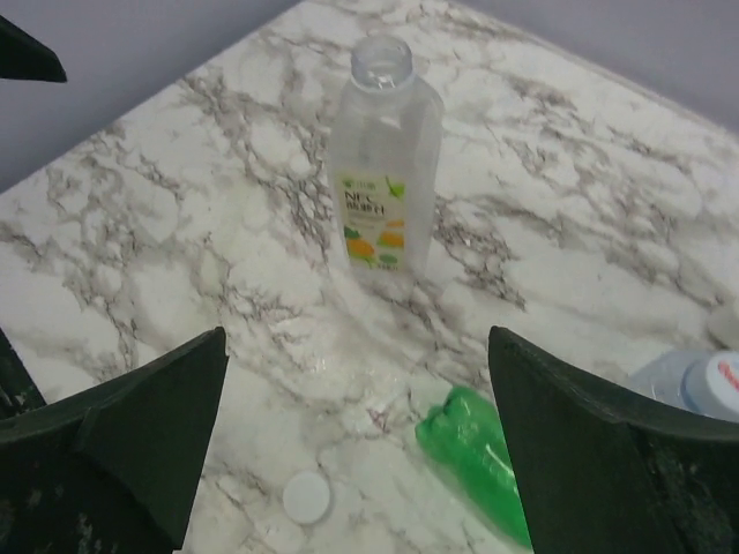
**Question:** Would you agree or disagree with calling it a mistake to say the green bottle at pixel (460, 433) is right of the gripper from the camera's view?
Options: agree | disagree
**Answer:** disagree

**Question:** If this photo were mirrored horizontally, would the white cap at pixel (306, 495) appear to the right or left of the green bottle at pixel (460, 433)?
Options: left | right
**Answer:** right

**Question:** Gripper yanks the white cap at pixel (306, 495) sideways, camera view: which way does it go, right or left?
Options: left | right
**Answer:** right

